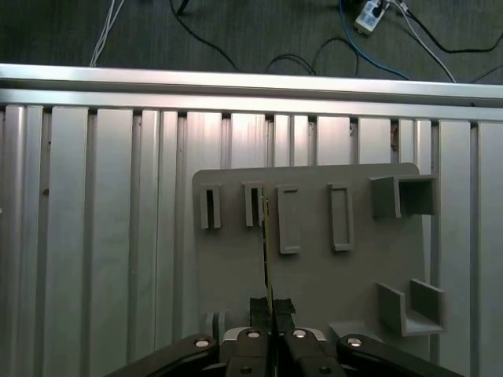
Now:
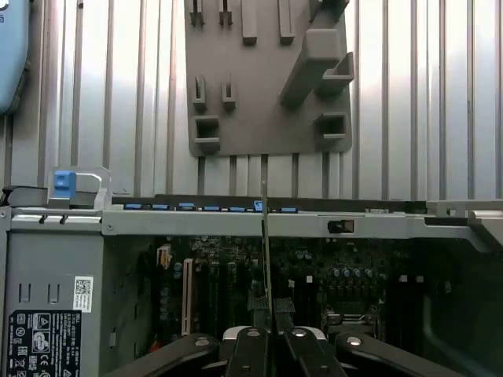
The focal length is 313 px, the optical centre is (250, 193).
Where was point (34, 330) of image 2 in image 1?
out of view
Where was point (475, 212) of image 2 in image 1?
out of view
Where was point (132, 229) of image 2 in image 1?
out of view
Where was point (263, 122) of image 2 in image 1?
hidden
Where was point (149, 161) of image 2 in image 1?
out of view
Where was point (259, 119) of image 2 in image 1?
hidden
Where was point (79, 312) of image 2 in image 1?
out of view
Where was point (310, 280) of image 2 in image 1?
out of view
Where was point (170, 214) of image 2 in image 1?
out of view
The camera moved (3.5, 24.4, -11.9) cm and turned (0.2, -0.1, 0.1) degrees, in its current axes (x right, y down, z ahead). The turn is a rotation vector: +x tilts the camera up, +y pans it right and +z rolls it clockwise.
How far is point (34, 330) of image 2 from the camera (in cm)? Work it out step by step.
In image 1: out of view, so can't triangulate
Depth ≈ 21.9 cm
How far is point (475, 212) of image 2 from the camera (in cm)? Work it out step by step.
In image 1: out of view, so can't triangulate
Depth ≈ 24.7 cm
